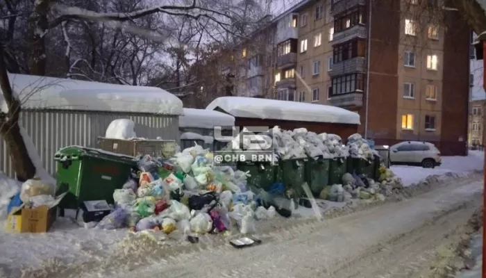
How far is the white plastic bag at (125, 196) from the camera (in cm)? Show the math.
Edges: (112, 196), (136, 196)
Real size ≈ 39.1 cm
Apparent size = 136 - 112 = 24 px
Focal length ≈ 400 px
Depth = focal length * real size / apparent size = 400 * 39.1 / 24 = 651.7 cm
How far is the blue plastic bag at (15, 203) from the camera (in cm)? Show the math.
Edges: (19, 191), (8, 213)
Real size ≈ 40.8 cm
Apparent size = sqrt((19 - 8)^2 + (213 - 191)^2) = 25 px
Depth = focal length * real size / apparent size = 400 * 40.8 / 25 = 652.8 cm
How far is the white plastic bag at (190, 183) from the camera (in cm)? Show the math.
Edges: (188, 174), (188, 190)
Real size ≈ 28.6 cm
Apparent size = 190 - 174 = 16 px
Depth = focal length * real size / apparent size = 400 * 28.6 / 16 = 715.0 cm
